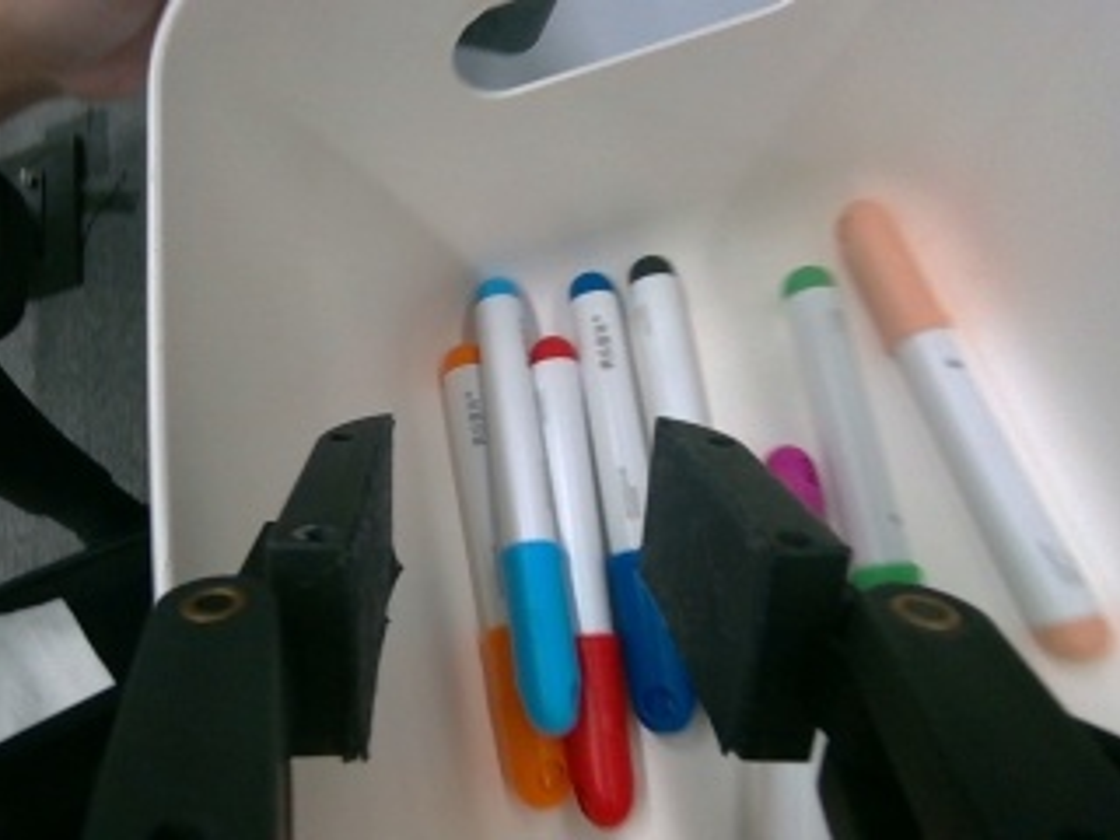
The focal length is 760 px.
The blue marker at 533,558 width? around 1.6 centimeters
How long is the blue marker at 533,558, as best you can tell? around 13.3 centimeters
How far is the blue marker at 533,558 from me, looking through this camera? around 20.4 centimeters
